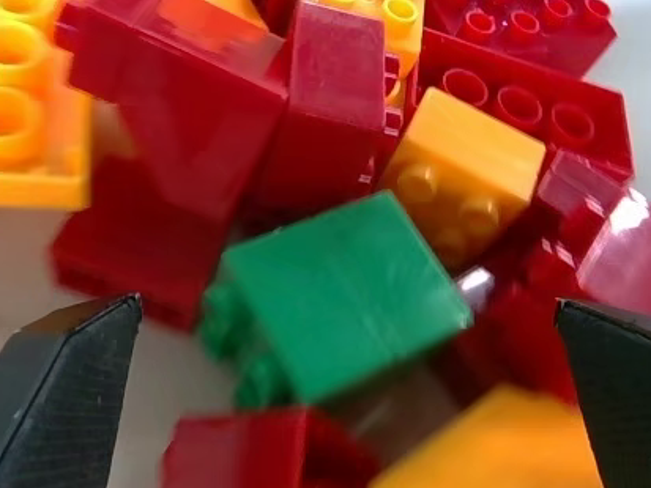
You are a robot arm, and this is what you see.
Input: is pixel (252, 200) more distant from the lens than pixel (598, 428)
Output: Yes
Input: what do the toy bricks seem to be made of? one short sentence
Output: they look like they're made of shiny plastic.
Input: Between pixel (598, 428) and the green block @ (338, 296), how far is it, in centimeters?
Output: A straight line from the green block @ (338, 296) to pixel (598, 428) would be 4.7 cm long.
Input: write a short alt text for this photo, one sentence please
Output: a close-up of a jumble of colorful toy building bricks with dark gripper fingers at either side.
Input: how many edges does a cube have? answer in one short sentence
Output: a cube has 12 edges.
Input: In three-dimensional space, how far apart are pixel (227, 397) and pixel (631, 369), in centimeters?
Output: Pixel (227, 397) and pixel (631, 369) are 7.2 cm apart.
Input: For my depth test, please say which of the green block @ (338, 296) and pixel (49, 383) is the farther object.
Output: In this photo, of the green block @ (338, 296) and pixel (49, 383), the more distant one is the green block @ (338, 296).
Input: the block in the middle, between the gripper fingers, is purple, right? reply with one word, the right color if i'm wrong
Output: green
